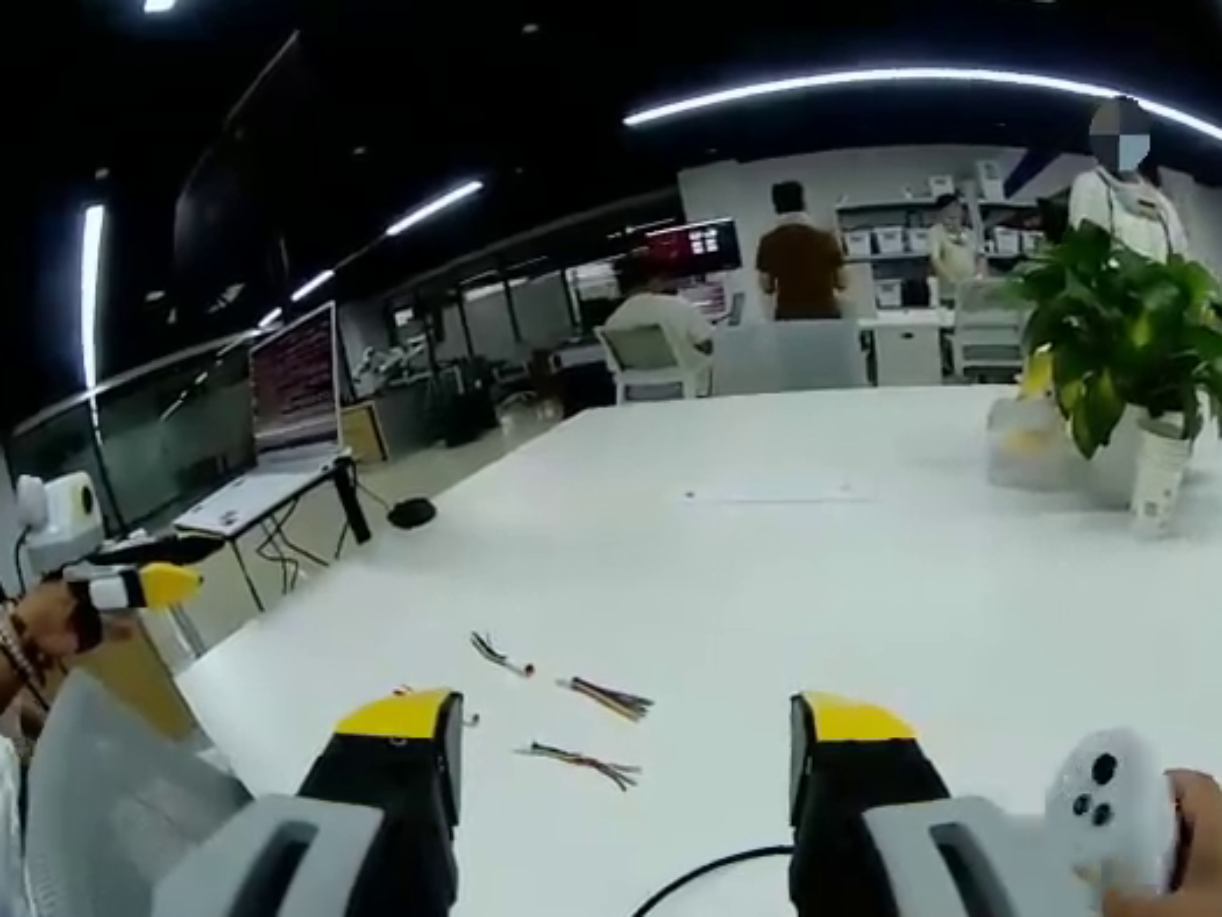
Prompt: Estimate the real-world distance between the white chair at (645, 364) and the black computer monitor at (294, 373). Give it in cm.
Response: 200.8 cm

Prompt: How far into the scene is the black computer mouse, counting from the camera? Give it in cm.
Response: 76.2 cm

